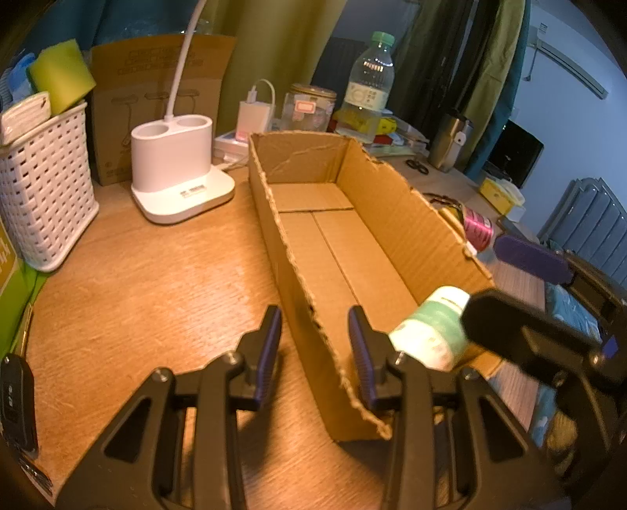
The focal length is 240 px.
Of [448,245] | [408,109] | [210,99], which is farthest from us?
[408,109]

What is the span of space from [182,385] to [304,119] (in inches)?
11.33

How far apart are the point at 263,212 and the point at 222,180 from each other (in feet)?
0.326

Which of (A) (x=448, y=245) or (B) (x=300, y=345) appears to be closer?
(B) (x=300, y=345)

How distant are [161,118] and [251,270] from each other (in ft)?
0.676

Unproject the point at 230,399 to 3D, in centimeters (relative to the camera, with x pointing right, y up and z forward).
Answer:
(-2.5, -4.6, 6.3)

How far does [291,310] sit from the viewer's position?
0.439 feet

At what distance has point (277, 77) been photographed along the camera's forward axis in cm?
34.6

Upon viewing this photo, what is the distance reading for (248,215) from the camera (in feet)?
0.734

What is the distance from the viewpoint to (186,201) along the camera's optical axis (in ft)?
0.656

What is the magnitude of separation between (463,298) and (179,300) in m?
0.180

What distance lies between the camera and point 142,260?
15.6 cm

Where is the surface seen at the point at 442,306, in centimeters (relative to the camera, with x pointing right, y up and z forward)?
(7.4, -2.9, 11.8)

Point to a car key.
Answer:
[16, 396]

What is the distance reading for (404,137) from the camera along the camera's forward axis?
55.8cm

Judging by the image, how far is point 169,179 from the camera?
0.200 meters

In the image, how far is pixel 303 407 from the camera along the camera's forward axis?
117 mm

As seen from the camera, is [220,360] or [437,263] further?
[437,263]
